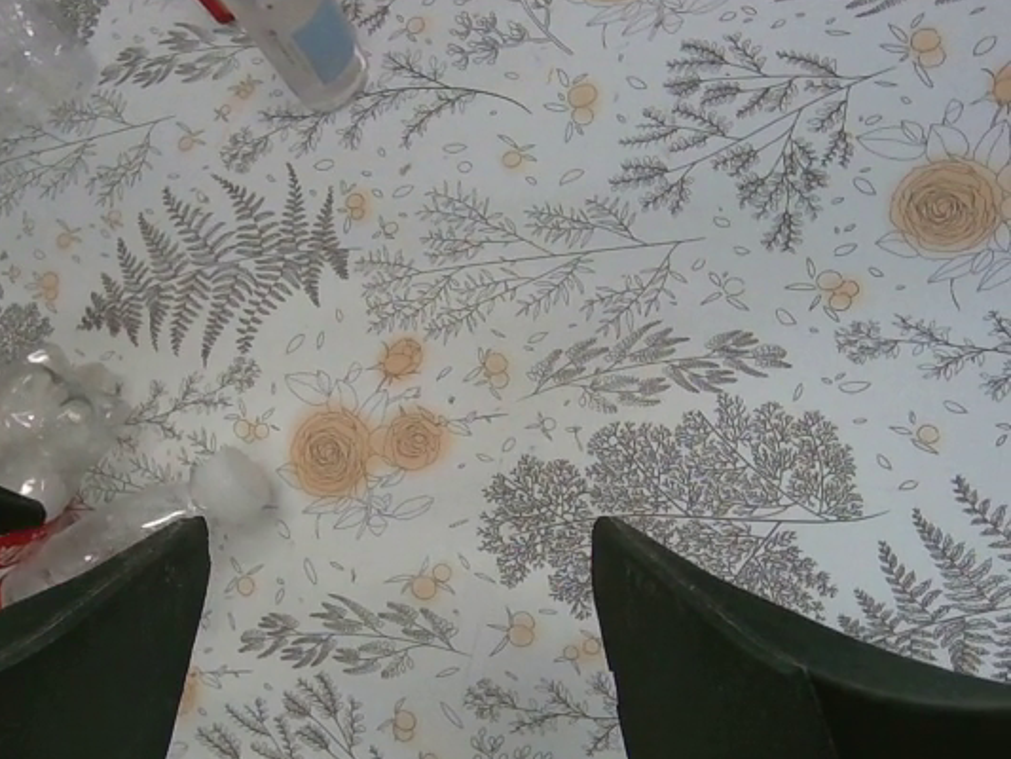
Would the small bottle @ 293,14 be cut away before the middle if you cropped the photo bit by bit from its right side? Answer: no
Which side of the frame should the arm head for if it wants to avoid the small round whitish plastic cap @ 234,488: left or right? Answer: right
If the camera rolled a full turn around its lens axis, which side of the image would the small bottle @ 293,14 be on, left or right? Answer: left
